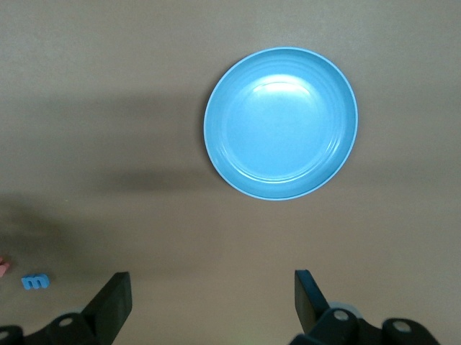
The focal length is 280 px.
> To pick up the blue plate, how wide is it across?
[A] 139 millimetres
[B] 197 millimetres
[B] 197 millimetres
